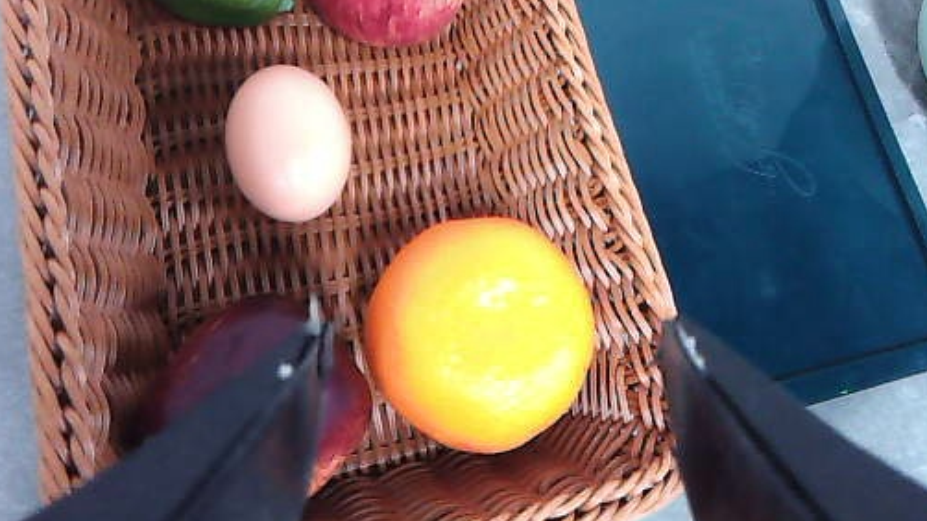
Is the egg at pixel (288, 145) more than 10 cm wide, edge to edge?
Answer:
No
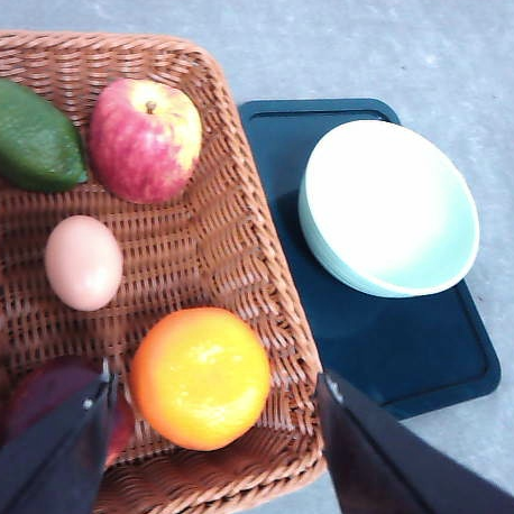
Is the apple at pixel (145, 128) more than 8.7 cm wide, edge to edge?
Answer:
No
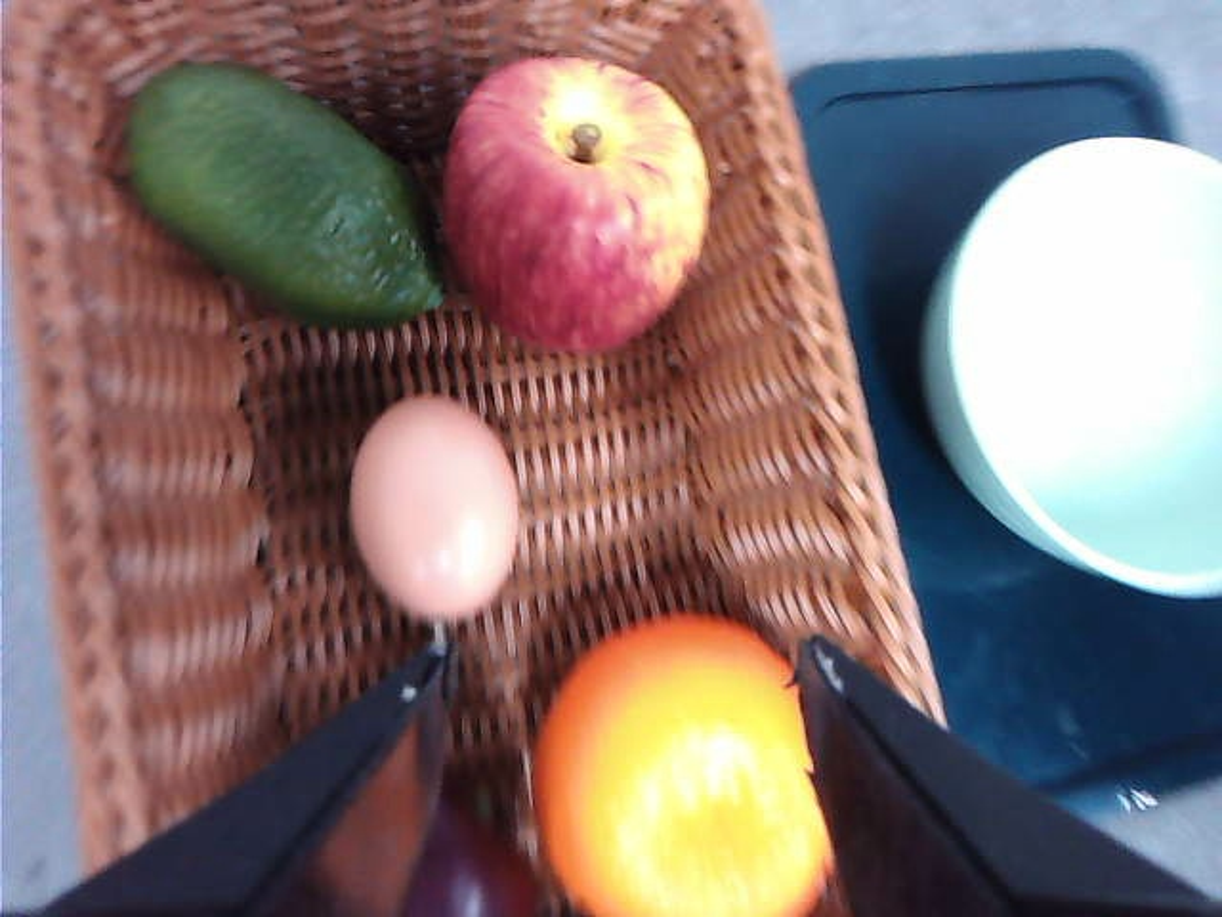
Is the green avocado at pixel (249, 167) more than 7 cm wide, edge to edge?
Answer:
No
